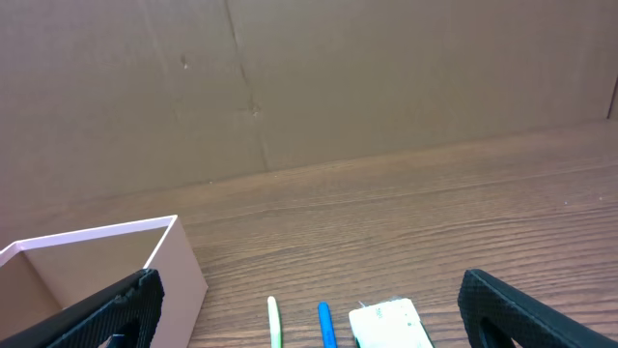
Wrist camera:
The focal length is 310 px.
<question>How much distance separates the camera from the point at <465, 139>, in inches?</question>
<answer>24.5 inches.</answer>
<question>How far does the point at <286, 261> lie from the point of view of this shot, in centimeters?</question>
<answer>39.0 centimeters.</answer>
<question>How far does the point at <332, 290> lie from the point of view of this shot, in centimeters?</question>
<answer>33.5 centimeters.</answer>
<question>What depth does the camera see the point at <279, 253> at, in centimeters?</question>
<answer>40.6 centimeters.</answer>
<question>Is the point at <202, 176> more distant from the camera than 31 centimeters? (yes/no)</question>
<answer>Yes.</answer>
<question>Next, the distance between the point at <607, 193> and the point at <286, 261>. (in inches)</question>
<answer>16.6 inches.</answer>
